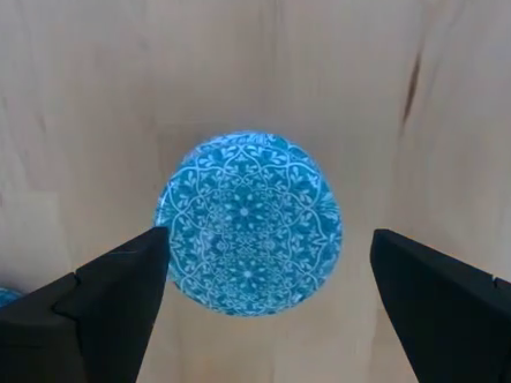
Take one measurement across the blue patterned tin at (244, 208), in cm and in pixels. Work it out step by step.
Real size ≈ 5.7 cm
Edges: (225, 135), (272, 313)
Apparent size = sqrt((272 - 225)^2 + (313 - 135)^2) = 184 px
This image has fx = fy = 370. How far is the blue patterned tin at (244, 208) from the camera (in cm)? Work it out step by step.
Depth = focal length * real size / apparent size = 370 * 5.7 / 184 = 11.5 cm
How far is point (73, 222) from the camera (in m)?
0.167
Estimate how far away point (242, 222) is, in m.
0.109
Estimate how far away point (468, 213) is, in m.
0.158
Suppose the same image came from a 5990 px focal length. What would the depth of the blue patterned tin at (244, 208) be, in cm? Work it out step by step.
Depth = focal length * real size / apparent size = 5990 * 5.7 / 184 = 185.6 cm
